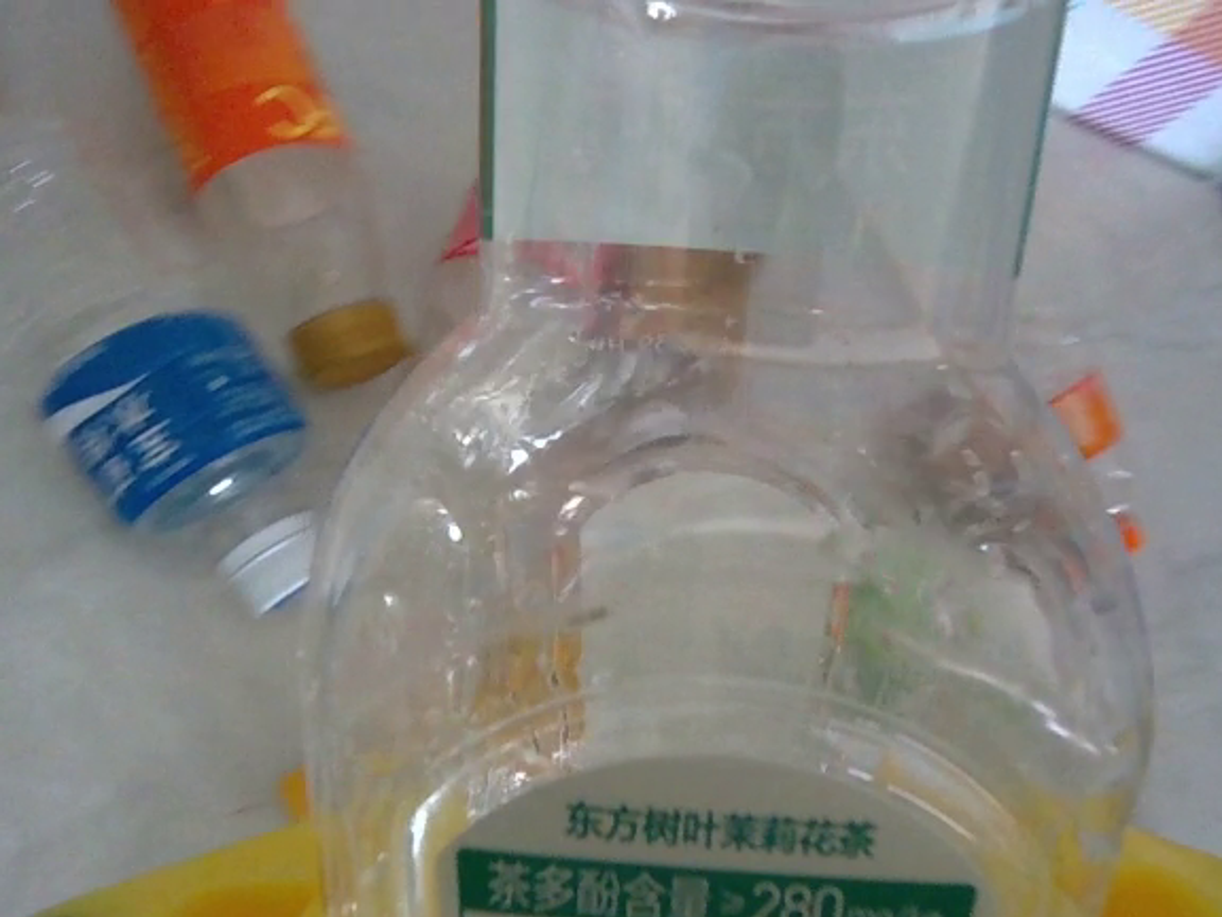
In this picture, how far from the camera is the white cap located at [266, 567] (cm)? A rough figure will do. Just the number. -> 26
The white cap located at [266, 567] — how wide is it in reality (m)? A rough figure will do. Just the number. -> 0.03
